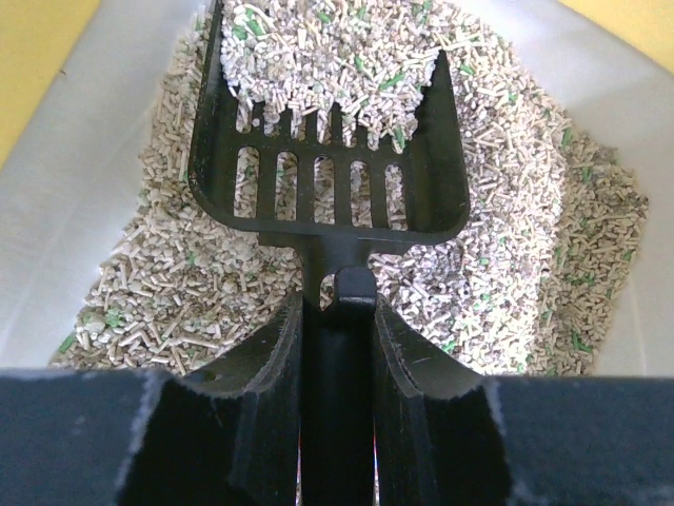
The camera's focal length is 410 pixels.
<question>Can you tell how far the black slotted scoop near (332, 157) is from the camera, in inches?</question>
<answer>6.8 in.</answer>
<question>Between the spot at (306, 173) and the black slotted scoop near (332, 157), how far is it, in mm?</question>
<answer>14 mm.</answer>
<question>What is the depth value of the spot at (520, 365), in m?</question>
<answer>0.183 m.</answer>
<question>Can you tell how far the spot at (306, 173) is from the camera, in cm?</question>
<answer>16.7 cm.</answer>
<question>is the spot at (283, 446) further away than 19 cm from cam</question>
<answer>No.</answer>
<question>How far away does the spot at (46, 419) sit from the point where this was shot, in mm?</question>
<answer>33 mm.</answer>
